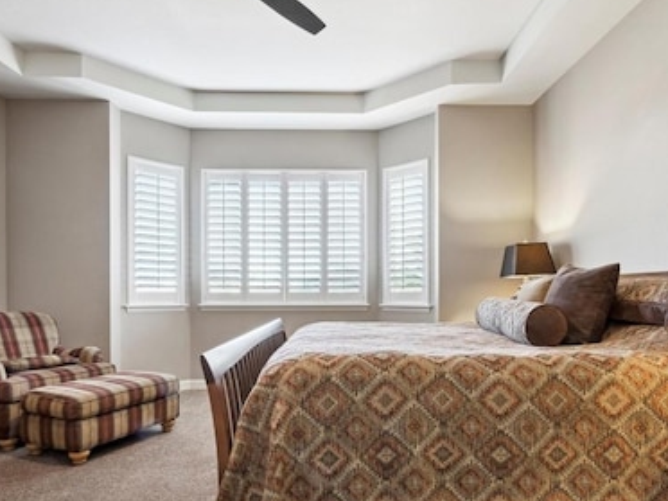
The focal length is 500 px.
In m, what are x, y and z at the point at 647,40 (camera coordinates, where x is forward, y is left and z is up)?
(2.99, -1.83, 1.21)

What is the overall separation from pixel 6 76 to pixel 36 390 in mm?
2639

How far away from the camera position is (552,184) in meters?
4.27

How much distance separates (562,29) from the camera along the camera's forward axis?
3406mm

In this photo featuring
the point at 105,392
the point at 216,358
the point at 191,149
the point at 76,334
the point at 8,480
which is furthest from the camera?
the point at 191,149

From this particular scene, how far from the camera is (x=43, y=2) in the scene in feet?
11.7

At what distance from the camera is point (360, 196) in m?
5.39

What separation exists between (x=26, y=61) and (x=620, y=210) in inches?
181

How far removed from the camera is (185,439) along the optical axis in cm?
348

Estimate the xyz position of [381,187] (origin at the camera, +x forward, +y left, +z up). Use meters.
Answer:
(5.36, -0.51, 0.64)

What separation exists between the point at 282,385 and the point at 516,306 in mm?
1399

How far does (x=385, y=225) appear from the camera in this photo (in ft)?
17.4

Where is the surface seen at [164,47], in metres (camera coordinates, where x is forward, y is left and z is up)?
(4.18, 1.33, 1.58)

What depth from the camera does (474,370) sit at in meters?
1.60

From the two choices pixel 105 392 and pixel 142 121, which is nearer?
pixel 105 392

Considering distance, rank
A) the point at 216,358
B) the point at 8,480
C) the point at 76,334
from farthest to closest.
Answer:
the point at 76,334, the point at 8,480, the point at 216,358

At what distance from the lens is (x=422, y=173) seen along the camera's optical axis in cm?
502

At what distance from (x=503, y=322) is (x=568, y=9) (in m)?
2.01

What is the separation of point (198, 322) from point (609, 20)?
4.38 m

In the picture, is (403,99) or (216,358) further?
(403,99)

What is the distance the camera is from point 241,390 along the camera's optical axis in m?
2.13

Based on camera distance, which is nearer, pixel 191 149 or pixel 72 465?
pixel 72 465

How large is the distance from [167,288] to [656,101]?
172 inches
